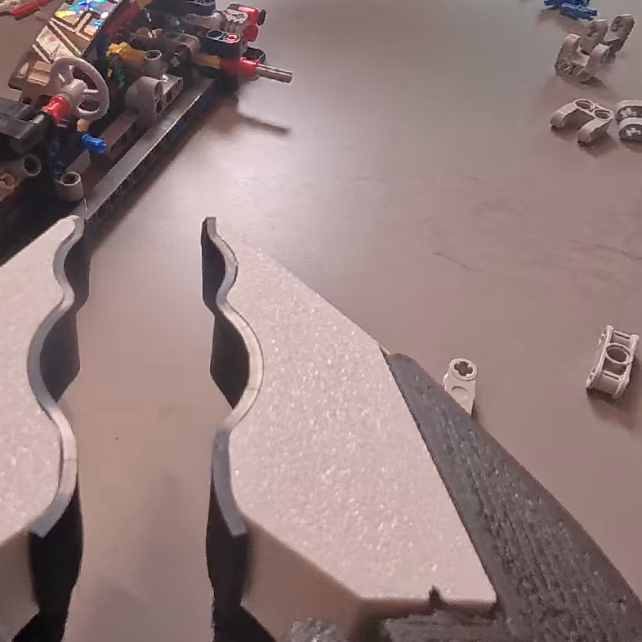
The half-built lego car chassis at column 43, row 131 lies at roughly 19.2 centimetres from the camera.
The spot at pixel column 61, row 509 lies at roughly 6.8 centimetres from the camera.
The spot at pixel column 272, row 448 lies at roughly 8.2 centimetres from the camera.
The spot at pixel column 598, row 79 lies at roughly 31.7 centimetres from the camera.
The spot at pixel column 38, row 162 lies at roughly 19.9 centimetres from the camera.
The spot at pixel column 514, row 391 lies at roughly 21.3 centimetres from the camera.
